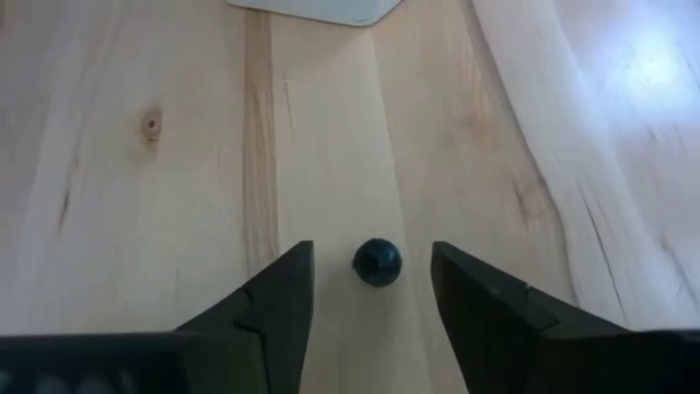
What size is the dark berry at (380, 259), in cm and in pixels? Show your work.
Actual size ≈ 1.6 cm
Endpoints: (361, 279), (395, 245)
Apparent size = √((395 − 361)² + (279 − 245)²) = 48 px
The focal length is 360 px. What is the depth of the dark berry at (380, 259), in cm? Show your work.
Distance from the camera = focal length × actual size / apparent size = 360 × 1.6 / 48 = 12.0 cm
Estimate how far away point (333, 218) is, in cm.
12.8
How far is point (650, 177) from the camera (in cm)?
13.7
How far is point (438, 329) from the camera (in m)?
0.115
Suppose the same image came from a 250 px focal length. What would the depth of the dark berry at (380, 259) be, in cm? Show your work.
Distance from the camera = focal length × actual size / apparent size = 250 × 1.6 / 48 = 8.3 cm
